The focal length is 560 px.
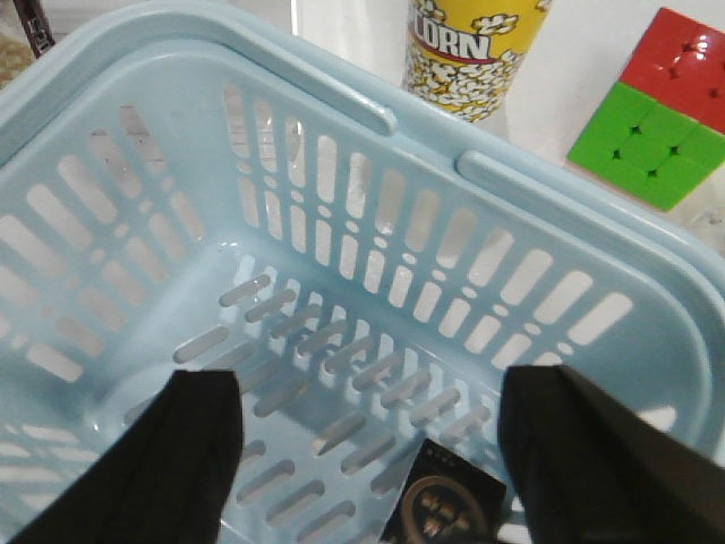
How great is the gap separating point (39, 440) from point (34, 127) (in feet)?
0.52

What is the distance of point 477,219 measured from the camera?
254mm

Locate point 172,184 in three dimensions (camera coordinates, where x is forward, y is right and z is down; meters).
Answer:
(0.322, -0.107, -0.043)

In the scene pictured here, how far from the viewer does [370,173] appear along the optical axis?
0.888 feet

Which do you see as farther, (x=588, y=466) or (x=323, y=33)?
(x=323, y=33)

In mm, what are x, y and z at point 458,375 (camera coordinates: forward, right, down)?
(373, 66, 78)

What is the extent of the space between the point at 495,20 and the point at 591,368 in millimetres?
221

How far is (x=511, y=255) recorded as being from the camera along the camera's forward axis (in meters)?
0.26

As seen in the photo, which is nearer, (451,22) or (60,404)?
(60,404)

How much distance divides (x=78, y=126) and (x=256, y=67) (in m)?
0.08

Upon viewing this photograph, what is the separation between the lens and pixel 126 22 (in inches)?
9.57

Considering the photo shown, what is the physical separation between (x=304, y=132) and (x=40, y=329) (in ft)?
0.55

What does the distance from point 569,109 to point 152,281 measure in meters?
0.36

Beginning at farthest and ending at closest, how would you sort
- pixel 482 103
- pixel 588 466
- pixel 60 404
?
pixel 482 103, pixel 60 404, pixel 588 466

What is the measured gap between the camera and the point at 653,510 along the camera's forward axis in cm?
7.3

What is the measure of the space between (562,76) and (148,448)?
499 millimetres

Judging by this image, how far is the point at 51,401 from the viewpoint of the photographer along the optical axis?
0.32m

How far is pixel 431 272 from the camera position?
309 millimetres

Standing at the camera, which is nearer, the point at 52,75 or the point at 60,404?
the point at 52,75

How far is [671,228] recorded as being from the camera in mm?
216

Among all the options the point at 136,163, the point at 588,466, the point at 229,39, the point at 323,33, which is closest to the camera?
the point at 588,466

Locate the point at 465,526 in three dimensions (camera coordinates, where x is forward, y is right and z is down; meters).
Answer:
(0.320, 0.060, 0.152)

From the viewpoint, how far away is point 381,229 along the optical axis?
0.31 m
